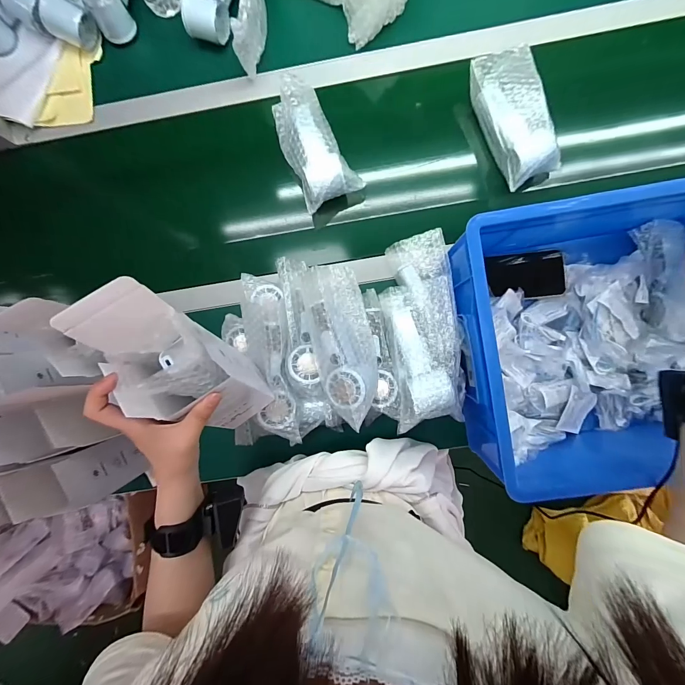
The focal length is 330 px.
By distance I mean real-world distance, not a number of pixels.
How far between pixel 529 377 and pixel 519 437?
3.69 inches

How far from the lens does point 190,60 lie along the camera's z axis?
626mm

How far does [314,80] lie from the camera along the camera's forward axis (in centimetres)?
53.7

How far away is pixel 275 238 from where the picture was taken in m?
1.169

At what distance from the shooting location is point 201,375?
0.287m

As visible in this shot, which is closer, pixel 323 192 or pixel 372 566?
pixel 372 566

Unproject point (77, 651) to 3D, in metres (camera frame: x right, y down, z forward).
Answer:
(-0.750, 0.874, 0.924)

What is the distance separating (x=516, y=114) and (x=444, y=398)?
1.453ft

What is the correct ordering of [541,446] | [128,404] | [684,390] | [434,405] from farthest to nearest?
[541,446] → [434,405] → [684,390] → [128,404]

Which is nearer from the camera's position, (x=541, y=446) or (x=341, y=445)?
(x=541, y=446)

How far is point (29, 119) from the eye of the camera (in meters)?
0.568

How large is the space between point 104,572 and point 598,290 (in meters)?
1.387

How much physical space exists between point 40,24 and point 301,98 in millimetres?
449

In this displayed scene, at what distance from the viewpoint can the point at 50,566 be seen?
95.4 cm

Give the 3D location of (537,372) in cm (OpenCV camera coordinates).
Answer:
(30.2, 4.6, 50.6)

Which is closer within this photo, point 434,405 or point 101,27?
point 434,405

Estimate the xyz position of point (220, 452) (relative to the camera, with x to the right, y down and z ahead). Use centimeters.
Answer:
(-19.7, 17.8, 53.0)

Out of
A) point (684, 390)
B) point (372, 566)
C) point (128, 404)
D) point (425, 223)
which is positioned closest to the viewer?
point (372, 566)

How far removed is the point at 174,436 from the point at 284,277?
25.5 centimetres

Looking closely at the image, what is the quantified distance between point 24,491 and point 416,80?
3.058ft

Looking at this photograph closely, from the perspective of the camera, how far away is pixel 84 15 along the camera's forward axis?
0.530 m

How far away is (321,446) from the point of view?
1.840ft

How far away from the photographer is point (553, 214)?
40.1cm
